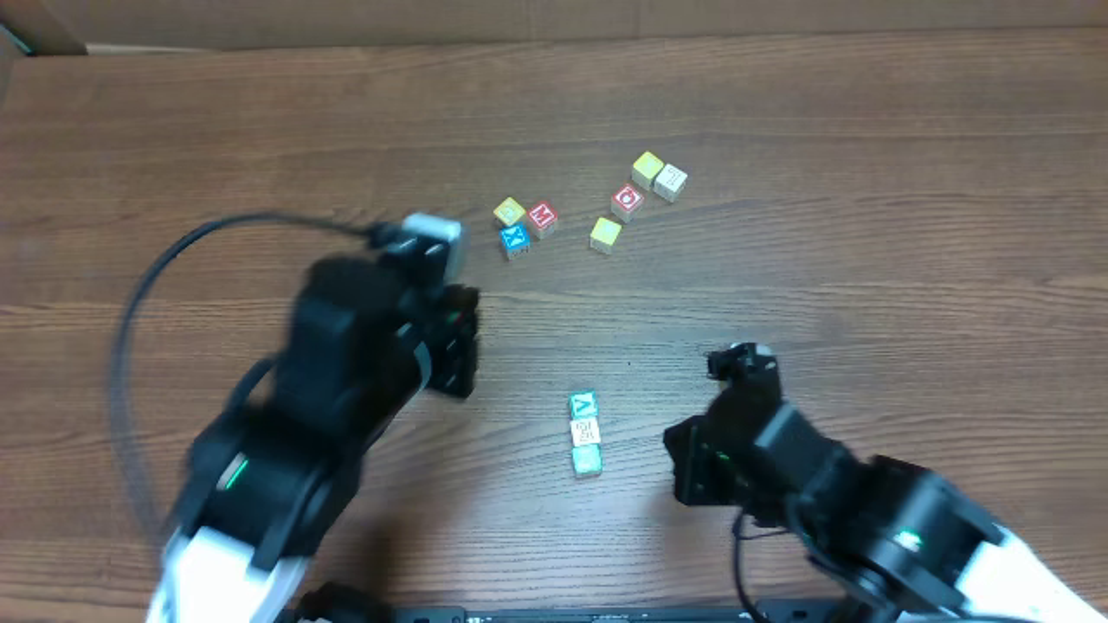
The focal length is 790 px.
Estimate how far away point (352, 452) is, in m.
0.46
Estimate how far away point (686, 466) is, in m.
0.61
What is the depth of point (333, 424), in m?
0.47
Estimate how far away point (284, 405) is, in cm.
47.6
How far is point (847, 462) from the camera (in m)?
0.52
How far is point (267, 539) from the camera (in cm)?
41.9
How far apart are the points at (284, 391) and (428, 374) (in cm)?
11.8
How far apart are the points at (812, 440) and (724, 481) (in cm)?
12.1
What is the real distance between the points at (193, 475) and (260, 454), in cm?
3.8
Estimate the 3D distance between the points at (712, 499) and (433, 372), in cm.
24.2
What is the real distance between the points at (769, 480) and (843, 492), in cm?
4.8
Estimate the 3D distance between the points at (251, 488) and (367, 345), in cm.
10.1
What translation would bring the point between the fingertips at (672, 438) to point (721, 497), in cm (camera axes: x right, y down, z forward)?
2.4, 3.1, -9.6
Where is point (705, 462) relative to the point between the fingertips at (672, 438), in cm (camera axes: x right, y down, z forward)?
1.0, 0.2, -10.4
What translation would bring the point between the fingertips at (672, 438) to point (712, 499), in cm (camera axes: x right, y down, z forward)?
1.7, 3.2, -9.8
